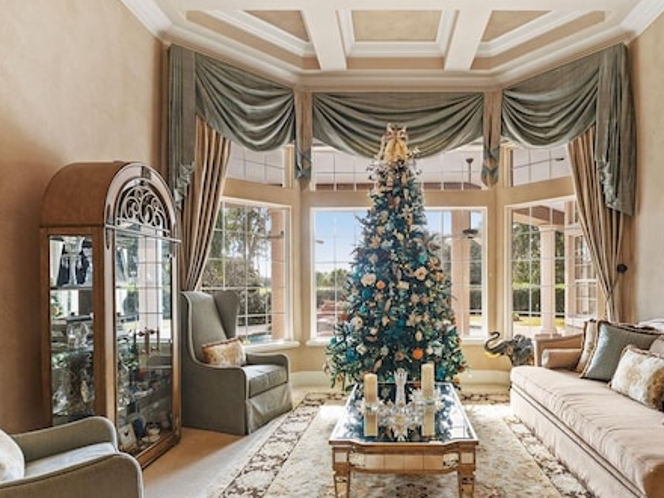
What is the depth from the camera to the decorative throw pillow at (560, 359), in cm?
410.5
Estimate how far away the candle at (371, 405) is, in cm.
264.1
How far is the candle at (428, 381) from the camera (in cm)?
294.7
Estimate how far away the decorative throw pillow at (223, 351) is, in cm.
421.5
